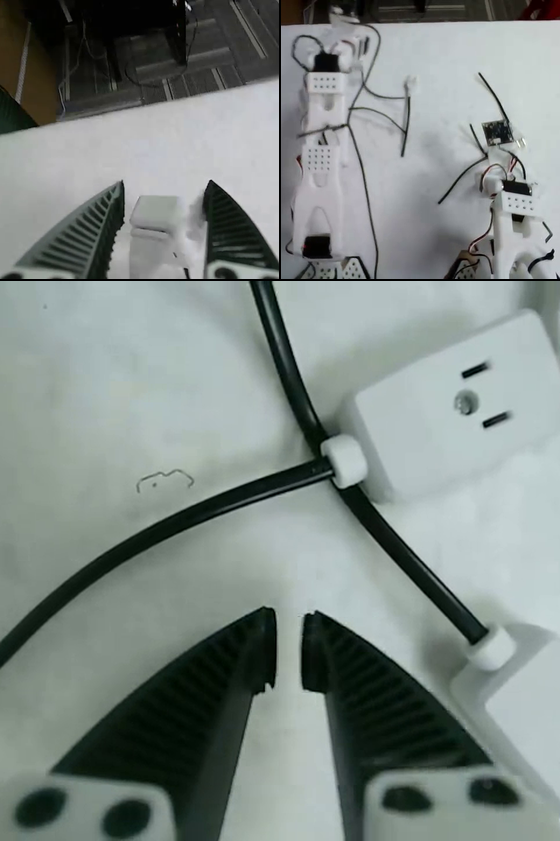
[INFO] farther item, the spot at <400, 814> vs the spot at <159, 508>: The spot at <159, 508>
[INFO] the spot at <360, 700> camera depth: 3.8 inches
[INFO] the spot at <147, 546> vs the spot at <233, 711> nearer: The spot at <233, 711>
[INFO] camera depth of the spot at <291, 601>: 5.5 inches
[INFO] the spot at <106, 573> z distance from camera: 5.3 inches
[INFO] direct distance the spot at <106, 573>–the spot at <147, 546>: 0.7 inches
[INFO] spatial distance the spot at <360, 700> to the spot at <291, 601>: 1.8 inches
